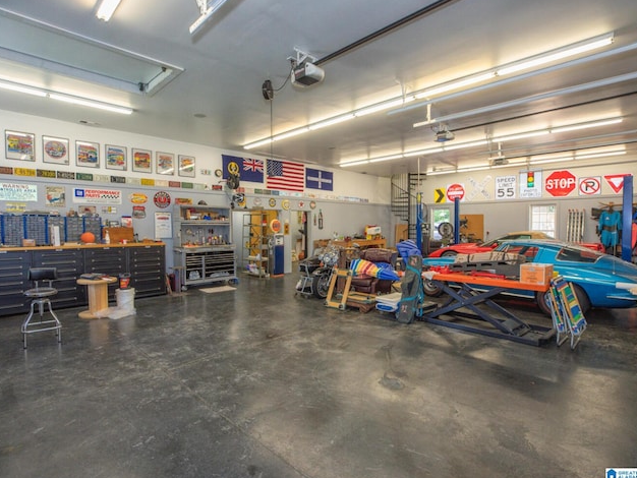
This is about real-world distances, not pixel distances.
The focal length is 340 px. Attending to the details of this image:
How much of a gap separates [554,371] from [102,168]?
8868mm

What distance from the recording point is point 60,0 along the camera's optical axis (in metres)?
3.34

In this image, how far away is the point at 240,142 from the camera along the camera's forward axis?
354 inches

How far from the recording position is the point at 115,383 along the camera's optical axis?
3.41m

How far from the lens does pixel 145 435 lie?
2564mm

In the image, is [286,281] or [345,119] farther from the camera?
[286,281]

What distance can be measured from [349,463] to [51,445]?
85.2 inches

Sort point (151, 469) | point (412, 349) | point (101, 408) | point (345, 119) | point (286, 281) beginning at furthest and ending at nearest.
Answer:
1. point (286, 281)
2. point (345, 119)
3. point (412, 349)
4. point (101, 408)
5. point (151, 469)

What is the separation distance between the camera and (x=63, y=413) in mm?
2869

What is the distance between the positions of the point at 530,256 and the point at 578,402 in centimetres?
374

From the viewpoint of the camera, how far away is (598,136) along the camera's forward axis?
8055 mm

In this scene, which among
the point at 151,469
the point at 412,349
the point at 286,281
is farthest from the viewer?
the point at 286,281

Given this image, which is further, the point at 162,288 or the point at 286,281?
the point at 286,281

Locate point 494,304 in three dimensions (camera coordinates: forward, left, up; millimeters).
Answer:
(5066, -2647, -991)

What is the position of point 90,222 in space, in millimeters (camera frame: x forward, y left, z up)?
(7036, 4782, 350)

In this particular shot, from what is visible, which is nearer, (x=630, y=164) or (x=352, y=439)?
(x=352, y=439)

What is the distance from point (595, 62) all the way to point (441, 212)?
10.4m

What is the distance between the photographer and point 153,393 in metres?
3.22

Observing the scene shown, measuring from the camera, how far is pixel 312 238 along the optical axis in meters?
12.3

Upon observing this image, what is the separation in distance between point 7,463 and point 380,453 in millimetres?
2531

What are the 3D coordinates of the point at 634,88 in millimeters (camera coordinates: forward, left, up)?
(5535, -5204, 2471)

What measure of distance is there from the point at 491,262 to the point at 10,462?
218 inches

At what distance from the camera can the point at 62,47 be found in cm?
432
